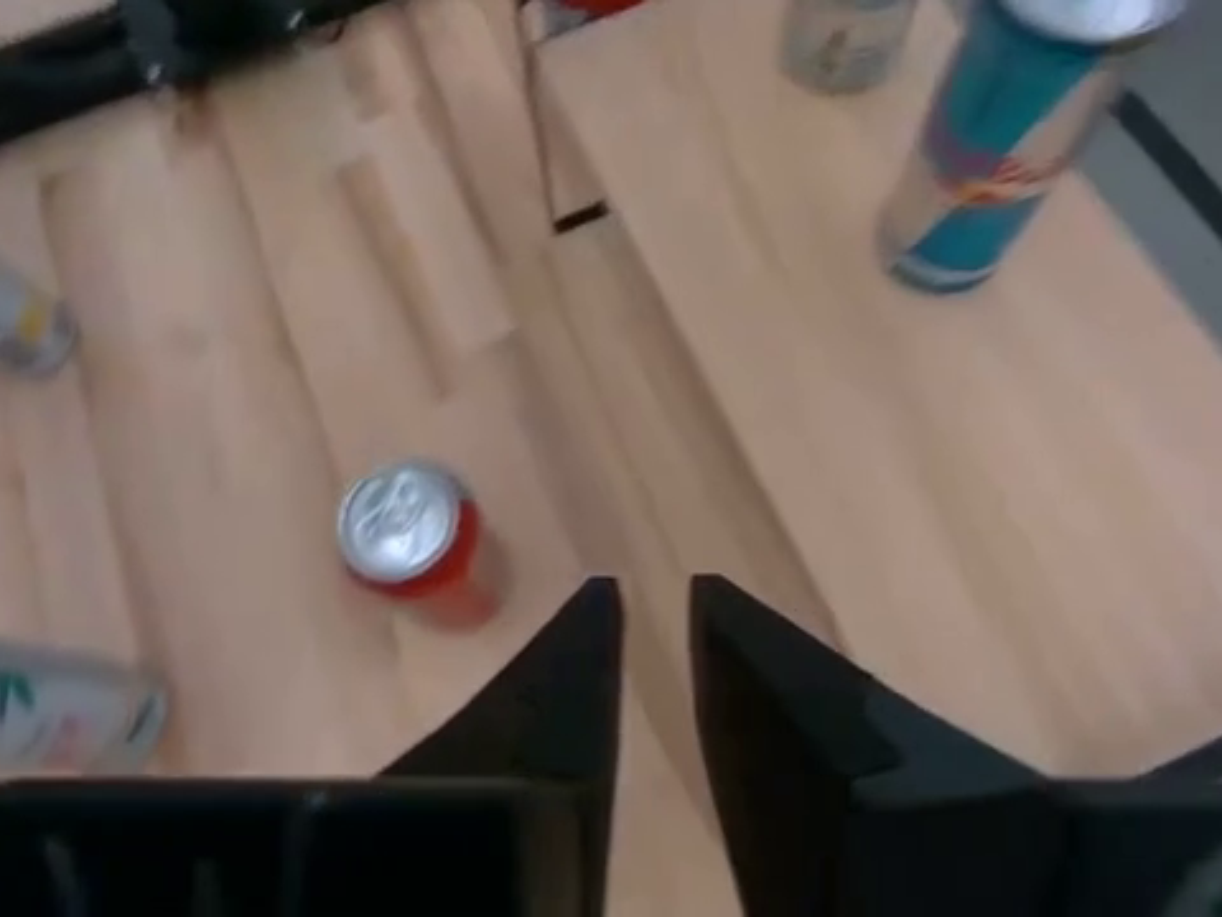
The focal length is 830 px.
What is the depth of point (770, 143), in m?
0.383
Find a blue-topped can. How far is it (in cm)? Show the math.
Pixel: (999, 138)
Opposite edges: (944, 74), (1069, 161)
Span in the image = sqrt((1069 - 944)^2 + (161 - 74)^2) = 152 px
True span: about 5.1 cm
Depth = focal length * true span / span in the image = 830 * 5.1 / 152 = 27.8 cm
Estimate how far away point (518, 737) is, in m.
0.064
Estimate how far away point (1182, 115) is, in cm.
159.8
